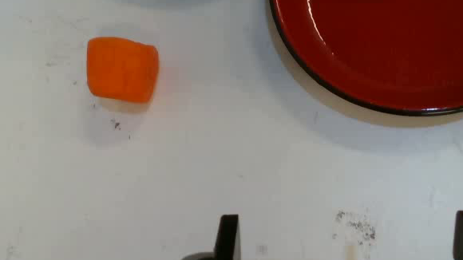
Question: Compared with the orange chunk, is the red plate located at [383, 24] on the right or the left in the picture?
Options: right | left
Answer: right

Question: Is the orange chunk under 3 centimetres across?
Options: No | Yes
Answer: No

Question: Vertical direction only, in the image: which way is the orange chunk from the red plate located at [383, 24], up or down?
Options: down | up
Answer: down

